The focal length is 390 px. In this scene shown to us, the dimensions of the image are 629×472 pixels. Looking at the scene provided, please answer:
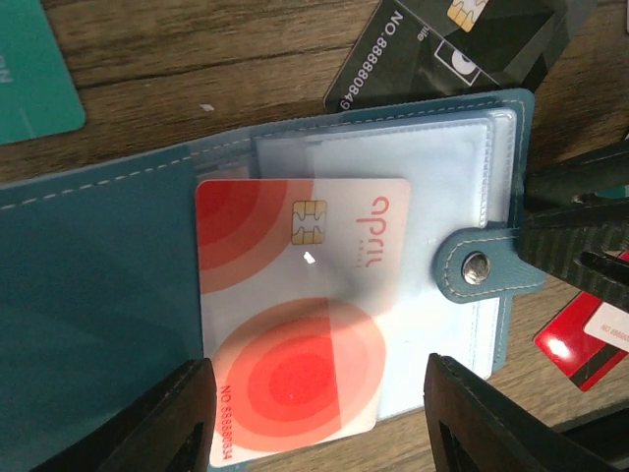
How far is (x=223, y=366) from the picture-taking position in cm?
10.2

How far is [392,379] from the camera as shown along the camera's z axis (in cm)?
12.5

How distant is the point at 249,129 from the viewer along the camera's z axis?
0.304 feet

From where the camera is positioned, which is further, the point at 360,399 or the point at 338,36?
the point at 360,399

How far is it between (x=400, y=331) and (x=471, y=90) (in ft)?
0.24

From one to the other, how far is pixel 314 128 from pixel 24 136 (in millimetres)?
67

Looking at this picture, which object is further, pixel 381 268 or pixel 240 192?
pixel 381 268

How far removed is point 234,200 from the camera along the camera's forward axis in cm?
8.7

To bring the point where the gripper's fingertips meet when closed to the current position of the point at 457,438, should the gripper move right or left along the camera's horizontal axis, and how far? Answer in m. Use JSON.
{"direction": "right", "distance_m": 0.027}

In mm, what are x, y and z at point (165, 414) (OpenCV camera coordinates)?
(-27, 30, 66)

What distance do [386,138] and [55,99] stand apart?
7.7 cm

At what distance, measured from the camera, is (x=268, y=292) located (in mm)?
98

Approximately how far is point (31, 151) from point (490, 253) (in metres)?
0.12

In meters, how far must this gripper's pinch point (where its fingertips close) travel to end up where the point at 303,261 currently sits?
0.03

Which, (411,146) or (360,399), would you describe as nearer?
(411,146)

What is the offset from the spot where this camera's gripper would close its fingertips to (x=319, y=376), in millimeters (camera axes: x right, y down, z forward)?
(0, 6, 18)

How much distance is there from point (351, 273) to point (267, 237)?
0.03m

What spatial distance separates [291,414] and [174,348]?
1.77 inches

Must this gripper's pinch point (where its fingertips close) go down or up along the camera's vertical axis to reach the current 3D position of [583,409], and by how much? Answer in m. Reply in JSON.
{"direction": "down", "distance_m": 0.048}

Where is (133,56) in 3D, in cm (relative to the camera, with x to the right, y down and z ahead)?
(-4.2, -4.2, 8.7)

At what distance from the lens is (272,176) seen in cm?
9.1

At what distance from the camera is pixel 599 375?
0.578 feet

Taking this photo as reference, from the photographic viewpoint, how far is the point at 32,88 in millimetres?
84

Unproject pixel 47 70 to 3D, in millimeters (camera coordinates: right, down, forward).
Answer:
(-60, -37, 84)

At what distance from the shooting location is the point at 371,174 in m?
0.10
